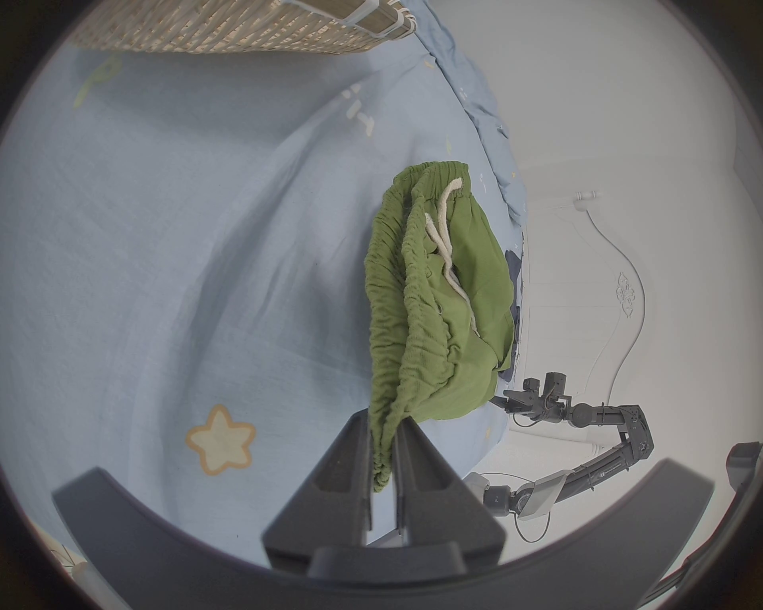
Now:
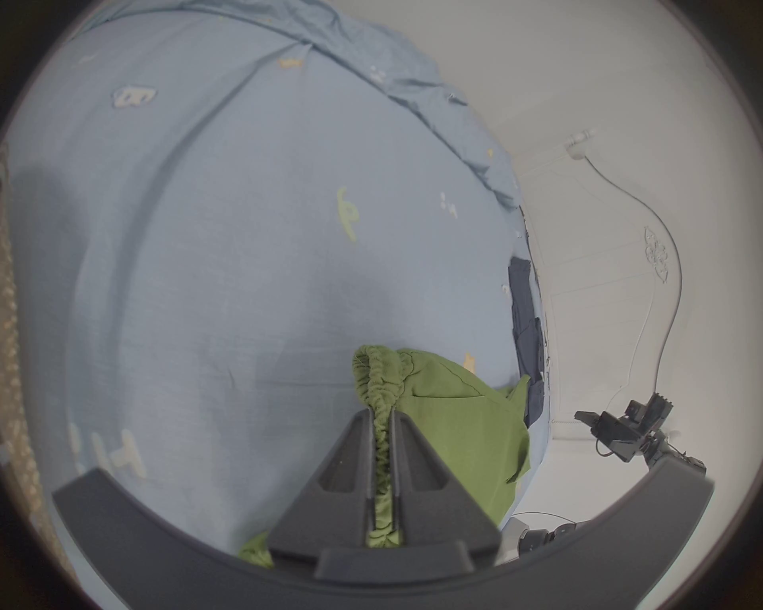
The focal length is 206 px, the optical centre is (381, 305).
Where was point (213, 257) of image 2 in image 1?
[413, 117]
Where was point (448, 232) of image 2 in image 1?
[480, 194]
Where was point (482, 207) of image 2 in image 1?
[498, 204]
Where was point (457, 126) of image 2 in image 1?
[498, 147]
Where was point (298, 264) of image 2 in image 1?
[434, 145]
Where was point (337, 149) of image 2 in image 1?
[446, 120]
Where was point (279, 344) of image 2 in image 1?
[427, 161]
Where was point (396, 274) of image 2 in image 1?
hidden
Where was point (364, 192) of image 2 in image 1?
[453, 144]
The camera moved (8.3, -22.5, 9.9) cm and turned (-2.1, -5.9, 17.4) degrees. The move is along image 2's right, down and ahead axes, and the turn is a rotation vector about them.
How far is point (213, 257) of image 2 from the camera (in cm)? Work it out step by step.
In image 1: (413, 117)
Lens distortion: too large to triangulate
Estimated depth ≈ 9.6 cm
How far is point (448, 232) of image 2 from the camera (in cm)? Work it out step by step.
In image 1: (480, 194)
Lens distortion: too large to triangulate
Estimated depth ≈ 27.7 cm
